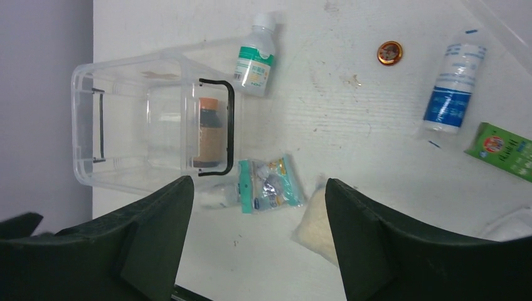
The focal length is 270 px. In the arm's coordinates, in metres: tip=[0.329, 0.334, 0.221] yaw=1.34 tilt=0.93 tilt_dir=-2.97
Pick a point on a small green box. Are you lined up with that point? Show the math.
Small green box: pixel (499, 147)
Going straight down, the gripper lands at: (339, 158)
Offset right in the picture ≈ 0.150 m
Offset up in the picture ≈ 0.016 m
Picture right, in the arm's axes = (cos(yaw), sin(yaw)) = (cos(1.34), sin(1.34)) = (0.229, 0.973)
Picture up, in the arm's axes = (-sin(yaw), cos(yaw)) = (-0.973, 0.229)
Move = offset right × picture right + offset up × picture up = 0.150 × (0.229, 0.973) + 0.016 × (-0.973, 0.229) = (0.019, 0.150) m
New position = tip + move = (0.329, 0.334) + (0.019, 0.150) = (0.348, 0.484) m
Distance to move = √(0.019² + 0.150²) = 0.151 m
Lined up (within 0.02 m)? 0.151 ≥ 0.02, so no
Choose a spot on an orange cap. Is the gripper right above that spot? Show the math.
Orange cap: pixel (207, 103)
Going straight down, the gripper lands at: (339, 158)
Offset right in the picture ≈ -0.184 m
Offset up in the picture ≈ 0.075 m
Picture right, in the arm's axes = (cos(yaw), sin(yaw)) = (cos(1.34), sin(1.34)) = (0.229, 0.973)
Picture up, in the arm's axes = (-sin(yaw), cos(yaw)) = (-0.973, 0.229)
Move = offset right × picture right + offset up × picture up = -0.184 × (0.229, 0.973) + 0.075 × (-0.973, 0.229) = (-0.115, -0.162) m
New position = tip + move = (0.329, 0.334) + (-0.115, -0.162) = (0.214, 0.172) m
Distance to move = √((-0.115)² + (-0.162)²) = 0.199 m
Lined up (within 0.02 m)? 0.199 ≥ 0.02, so no
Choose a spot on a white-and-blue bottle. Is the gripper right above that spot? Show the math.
White-and-blue bottle: pixel (466, 49)
Going straight down, the gripper lands at: (339, 158)
Offset right in the picture ≈ 0.121 m
Offset up in the picture ≈ 0.106 m
Picture right, in the arm's axes = (cos(yaw), sin(yaw)) = (cos(1.34), sin(1.34)) = (0.229, 0.973)
Picture up, in the arm's axes = (-sin(yaw), cos(yaw)) = (-0.973, 0.229)
Move = offset right × picture right + offset up × picture up = 0.121 × (0.229, 0.973) + 0.106 × (-0.973, 0.229) = (-0.075, 0.142) m
New position = tip + move = (0.329, 0.334) + (-0.075, 0.142) = (0.254, 0.476) m
Distance to move = √((-0.075)² + 0.142²) = 0.161 m
Lined up (within 0.02 m)? 0.161 ≥ 0.02, so no
